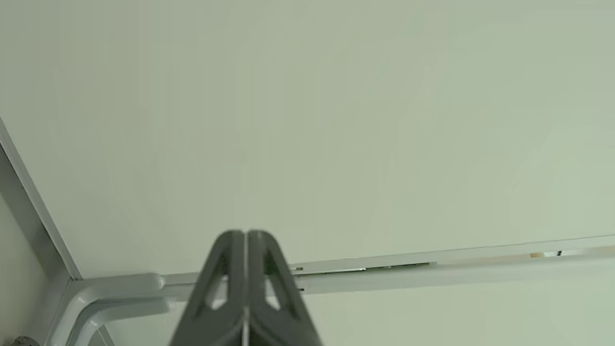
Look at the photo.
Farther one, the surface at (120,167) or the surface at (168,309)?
the surface at (168,309)
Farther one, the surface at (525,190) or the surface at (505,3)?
the surface at (525,190)
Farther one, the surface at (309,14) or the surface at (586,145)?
the surface at (586,145)
